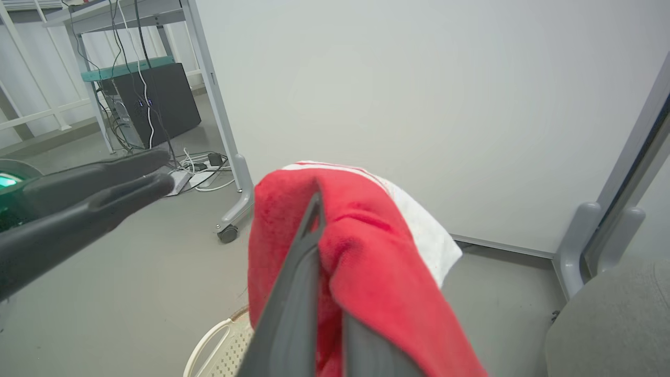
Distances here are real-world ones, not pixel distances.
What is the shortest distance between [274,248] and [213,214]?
1.005 metres

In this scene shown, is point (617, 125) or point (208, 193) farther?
point (208, 193)

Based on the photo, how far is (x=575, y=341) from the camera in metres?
0.332

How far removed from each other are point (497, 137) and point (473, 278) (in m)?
0.378

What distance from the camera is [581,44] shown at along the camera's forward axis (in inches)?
15.91

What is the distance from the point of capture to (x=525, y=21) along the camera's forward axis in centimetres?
42.0

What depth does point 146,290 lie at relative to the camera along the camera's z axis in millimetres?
724

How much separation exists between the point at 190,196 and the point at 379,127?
92.1 centimetres

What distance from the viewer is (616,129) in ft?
1.448

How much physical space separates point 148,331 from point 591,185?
41.87 inches

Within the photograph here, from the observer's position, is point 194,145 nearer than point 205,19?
No

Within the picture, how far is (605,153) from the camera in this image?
1.536 feet

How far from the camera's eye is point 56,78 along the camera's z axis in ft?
6.526

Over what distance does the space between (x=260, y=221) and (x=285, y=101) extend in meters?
0.640

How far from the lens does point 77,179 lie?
116 millimetres

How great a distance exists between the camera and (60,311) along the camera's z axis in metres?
0.682

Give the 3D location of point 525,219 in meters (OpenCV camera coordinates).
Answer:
(0.463, 0.078, 0.601)

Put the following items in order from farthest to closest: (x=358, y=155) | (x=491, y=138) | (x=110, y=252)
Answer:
(x=110, y=252) → (x=358, y=155) → (x=491, y=138)

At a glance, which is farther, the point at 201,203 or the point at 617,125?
the point at 201,203

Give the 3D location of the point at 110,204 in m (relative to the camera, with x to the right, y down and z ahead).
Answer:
(-0.087, 0.007, 0.098)

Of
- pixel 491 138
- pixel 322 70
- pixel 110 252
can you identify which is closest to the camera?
pixel 491 138

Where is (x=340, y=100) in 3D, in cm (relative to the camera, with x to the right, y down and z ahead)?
(1.9, -21.2, 63.1)

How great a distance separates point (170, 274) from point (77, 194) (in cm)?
80.1
